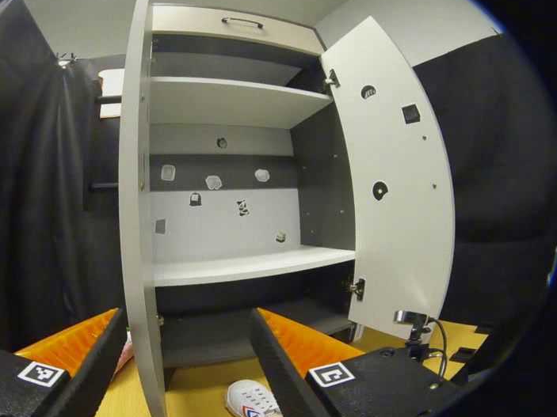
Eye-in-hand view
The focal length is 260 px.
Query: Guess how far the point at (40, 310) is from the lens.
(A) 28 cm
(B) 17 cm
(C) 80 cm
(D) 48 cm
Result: (D) 48 cm
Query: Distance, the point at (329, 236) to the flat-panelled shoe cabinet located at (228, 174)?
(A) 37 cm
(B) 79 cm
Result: (A) 37 cm
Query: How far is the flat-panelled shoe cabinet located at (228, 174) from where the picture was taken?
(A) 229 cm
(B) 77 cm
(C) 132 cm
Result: (B) 77 cm
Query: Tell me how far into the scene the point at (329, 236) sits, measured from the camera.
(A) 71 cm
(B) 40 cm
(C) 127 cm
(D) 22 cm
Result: (A) 71 cm
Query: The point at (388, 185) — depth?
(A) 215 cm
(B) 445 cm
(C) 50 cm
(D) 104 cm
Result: (C) 50 cm
